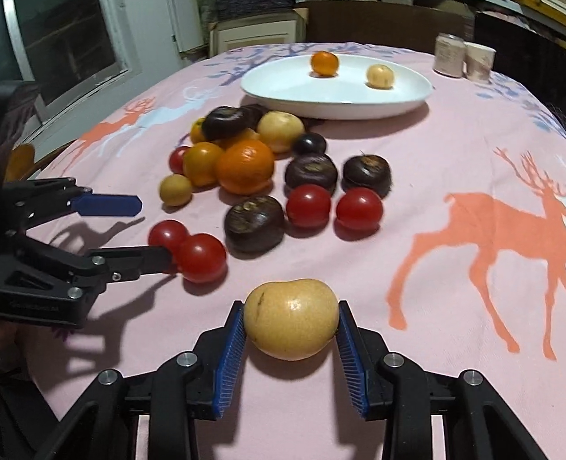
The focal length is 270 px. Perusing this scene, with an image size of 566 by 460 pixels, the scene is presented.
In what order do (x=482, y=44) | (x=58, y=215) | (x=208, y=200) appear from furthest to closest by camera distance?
(x=482, y=44) > (x=208, y=200) > (x=58, y=215)

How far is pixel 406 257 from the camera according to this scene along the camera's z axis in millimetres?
155

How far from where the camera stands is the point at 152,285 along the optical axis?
0.542ft

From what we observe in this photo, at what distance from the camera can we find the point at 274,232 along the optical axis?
17.0 centimetres

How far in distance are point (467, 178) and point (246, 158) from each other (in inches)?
7.38

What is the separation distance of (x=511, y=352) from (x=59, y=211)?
30.6 centimetres

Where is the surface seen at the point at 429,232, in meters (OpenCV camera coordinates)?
(0.098, 0.001, 0.165)

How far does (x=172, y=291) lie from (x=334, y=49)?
66.9cm

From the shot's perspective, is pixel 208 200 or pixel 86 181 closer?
pixel 208 200

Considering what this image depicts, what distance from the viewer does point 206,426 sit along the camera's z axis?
0.102m

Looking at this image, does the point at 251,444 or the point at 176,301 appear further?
the point at 176,301

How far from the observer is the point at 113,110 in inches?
45.40

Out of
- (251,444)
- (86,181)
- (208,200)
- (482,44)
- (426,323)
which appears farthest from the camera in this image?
(482,44)

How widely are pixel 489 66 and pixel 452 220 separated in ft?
1.615

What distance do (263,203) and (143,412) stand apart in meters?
0.139

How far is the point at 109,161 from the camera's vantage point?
29.1cm

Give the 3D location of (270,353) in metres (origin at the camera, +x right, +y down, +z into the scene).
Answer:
(-0.005, 0.049, 0.100)

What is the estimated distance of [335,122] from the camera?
28.7cm

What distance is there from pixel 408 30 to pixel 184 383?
60.07 inches

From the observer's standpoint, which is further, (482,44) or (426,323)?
(482,44)

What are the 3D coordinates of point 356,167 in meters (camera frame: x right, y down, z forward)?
(0.054, -0.047, 0.194)

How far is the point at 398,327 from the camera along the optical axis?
0.128 metres

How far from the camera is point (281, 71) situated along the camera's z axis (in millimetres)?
394
